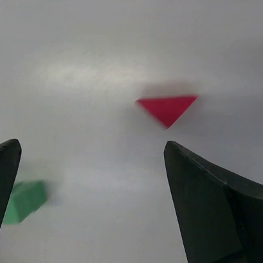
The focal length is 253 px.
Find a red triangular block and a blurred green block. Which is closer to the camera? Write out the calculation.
Red triangular block: at (167, 108), depth ≈ 24.6 cm
Blurred green block: at (25, 201), depth ≈ 29.0 cm
Comparison: 24.6 < 29.0
Answer: red triangular block
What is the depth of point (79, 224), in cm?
32.6
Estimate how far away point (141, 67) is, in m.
0.274
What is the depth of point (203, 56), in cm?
25.4
